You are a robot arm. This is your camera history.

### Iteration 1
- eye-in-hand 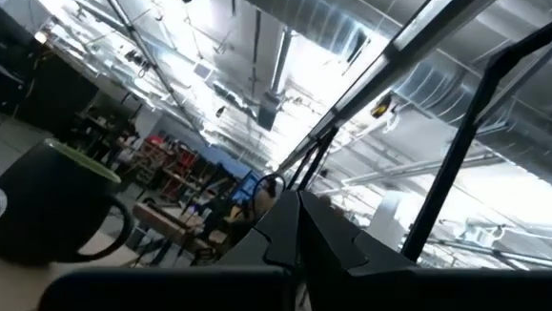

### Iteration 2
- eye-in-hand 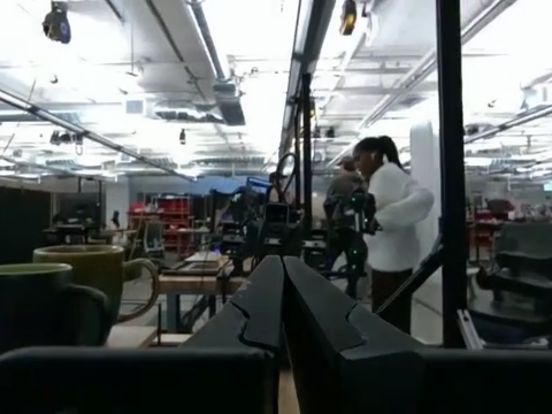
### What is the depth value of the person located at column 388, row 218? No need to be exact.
2.1 m.

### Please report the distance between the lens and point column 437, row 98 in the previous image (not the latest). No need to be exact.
2.5 m.

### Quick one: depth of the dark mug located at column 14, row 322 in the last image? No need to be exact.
0.3 m.

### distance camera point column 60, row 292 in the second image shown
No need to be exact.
0.3 m.

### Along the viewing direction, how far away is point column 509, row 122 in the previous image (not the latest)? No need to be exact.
2.2 m.

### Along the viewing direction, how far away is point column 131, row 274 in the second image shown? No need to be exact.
0.5 m.

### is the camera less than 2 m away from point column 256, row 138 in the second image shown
No.

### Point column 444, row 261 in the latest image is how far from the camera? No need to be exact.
0.8 m.

